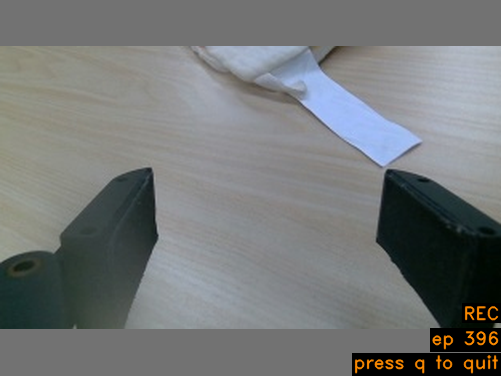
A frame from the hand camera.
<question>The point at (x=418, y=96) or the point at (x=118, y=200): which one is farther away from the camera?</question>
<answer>The point at (x=418, y=96)</answer>
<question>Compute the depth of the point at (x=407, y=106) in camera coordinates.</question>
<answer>~7.7in</answer>
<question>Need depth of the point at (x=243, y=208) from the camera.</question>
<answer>~6.4in</answer>
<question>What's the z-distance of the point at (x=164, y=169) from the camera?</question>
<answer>~7.2in</answer>
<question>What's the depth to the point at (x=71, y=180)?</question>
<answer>~7.3in</answer>
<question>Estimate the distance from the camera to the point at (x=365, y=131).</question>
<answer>~7.3in</answer>
